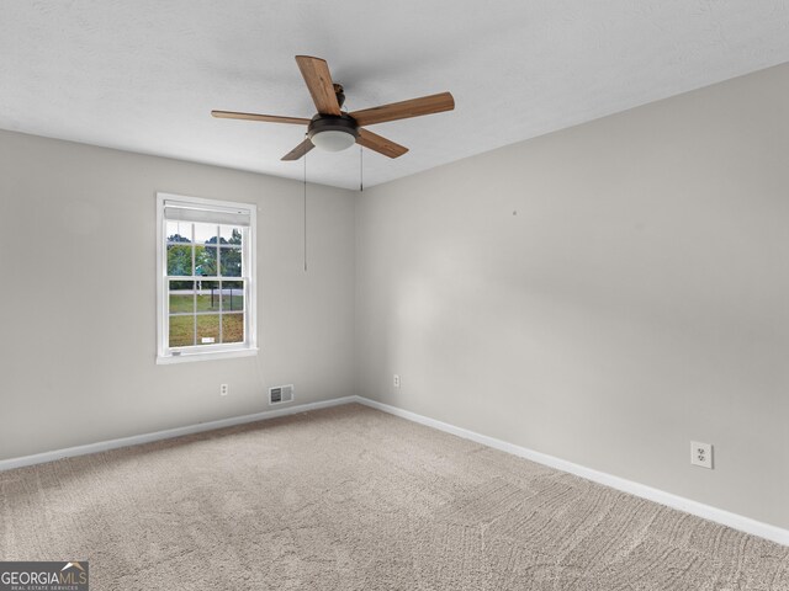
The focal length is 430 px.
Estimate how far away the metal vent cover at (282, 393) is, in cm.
468.4
